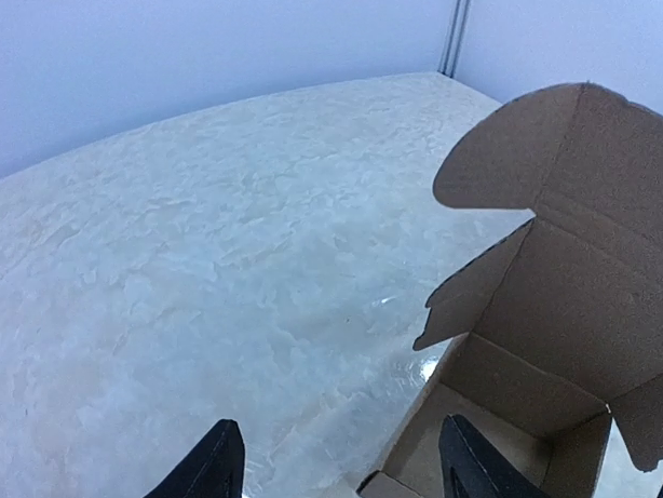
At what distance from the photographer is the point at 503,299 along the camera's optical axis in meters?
0.176

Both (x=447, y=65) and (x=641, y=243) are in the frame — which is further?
(x=447, y=65)

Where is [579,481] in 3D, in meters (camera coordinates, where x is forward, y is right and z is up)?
(0.155, 0.139, -0.131)

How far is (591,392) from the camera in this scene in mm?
174

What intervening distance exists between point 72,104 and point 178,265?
327mm

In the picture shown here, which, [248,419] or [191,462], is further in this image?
[248,419]

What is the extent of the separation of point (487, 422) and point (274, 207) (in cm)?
27.2

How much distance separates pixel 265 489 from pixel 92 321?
0.184 meters

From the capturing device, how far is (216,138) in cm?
46.9

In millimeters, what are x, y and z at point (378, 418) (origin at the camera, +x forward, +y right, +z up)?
(230, 30, -110)

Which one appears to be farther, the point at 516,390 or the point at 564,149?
the point at 516,390

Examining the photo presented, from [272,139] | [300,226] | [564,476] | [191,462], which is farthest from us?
[272,139]

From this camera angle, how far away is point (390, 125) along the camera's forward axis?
0.535 m

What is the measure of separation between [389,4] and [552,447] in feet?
2.401

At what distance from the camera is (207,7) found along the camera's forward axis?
449mm

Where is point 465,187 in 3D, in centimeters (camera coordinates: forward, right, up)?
(12.7, 4.7, 2.2)

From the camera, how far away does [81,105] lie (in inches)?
16.71

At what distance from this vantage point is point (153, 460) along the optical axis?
0.193m

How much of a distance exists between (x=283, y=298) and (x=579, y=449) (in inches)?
9.40

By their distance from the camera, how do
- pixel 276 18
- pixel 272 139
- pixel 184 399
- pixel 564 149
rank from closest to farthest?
1. pixel 564 149
2. pixel 184 399
3. pixel 272 139
4. pixel 276 18

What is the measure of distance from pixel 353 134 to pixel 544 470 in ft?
1.466

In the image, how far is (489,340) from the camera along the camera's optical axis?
200 millimetres

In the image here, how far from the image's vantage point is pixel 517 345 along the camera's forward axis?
0.189 meters
